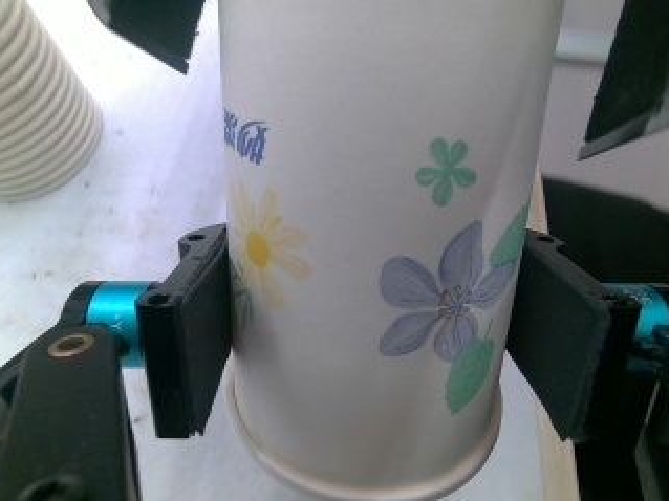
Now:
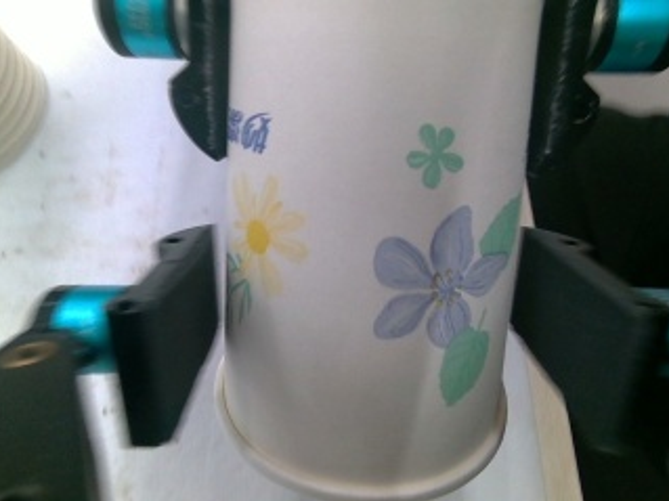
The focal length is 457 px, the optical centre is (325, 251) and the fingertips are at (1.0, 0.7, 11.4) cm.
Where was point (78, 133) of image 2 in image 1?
[124, 169]
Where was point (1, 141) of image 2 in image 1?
[52, 168]
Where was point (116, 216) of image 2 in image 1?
[147, 252]
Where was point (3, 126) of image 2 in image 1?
[57, 155]
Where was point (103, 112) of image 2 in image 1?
[151, 152]
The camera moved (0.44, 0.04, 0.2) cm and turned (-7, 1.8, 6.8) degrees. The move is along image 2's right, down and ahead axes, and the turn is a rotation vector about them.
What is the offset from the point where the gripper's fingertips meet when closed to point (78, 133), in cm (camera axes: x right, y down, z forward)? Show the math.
In image 1: (124, 169)
Lens distortion: small, but there's too little parallax to triangulate reliably
Estimated depth ≈ 20.7 cm
Right of the camera = (x - centre x) · depth / focal length = (78 - 325) · 20.7 / 457 = -11.2 cm
Down from the camera = (y - centre y) · depth / focal length = (133 - 251) · 20.7 / 457 = -5.3 cm
Offset = (right, down, depth) - fingertips = (-11.2, -5.3, 20.7) - (1.0, 0.7, 11.4) = (-12.2, -6.0, 9.3) cm
Between the fingers? no
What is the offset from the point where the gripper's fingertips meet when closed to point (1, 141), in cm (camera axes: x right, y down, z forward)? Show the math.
In image 1: (52, 168)
Lens distortion: small, but there's too little parallax to triangulate reliably
Estimated depth ≈ 19.4 cm
Right of the camera = (x - centre x) · depth / focal length = (1 - 325) · 19.4 / 457 = -13.8 cm
Down from the camera = (y - centre y) · depth / focal length = (141 - 251) · 19.4 / 457 = -4.7 cm
Offset = (right, down, depth) - fingertips = (-13.8, -4.7, 19.4) - (1.0, 0.7, 11.4) = (-14.8, -5.4, 8.0) cm
Between the fingers? no
